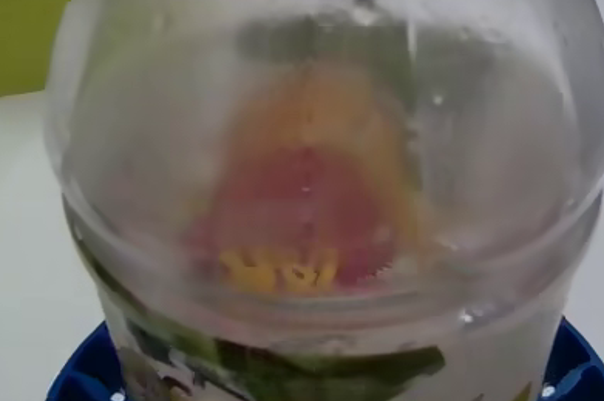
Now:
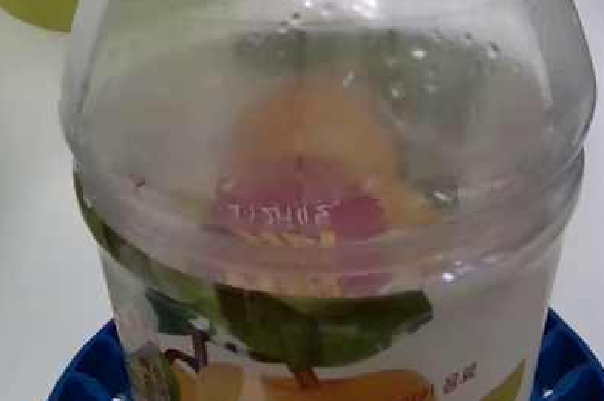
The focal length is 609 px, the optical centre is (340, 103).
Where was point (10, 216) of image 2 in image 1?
out of view
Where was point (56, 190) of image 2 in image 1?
out of view
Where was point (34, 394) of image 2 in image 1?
out of view
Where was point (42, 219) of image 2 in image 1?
out of view
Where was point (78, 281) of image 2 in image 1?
out of view
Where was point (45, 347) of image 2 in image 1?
out of view
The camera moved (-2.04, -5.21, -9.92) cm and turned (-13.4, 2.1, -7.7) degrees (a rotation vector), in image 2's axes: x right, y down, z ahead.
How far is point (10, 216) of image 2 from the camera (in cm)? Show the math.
Match in image 1: out of view, so can't triangulate
Estimated depth: about 30.5 cm
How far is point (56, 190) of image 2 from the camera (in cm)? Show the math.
Match in image 1: out of view, so can't triangulate
Estimated depth: about 31.8 cm
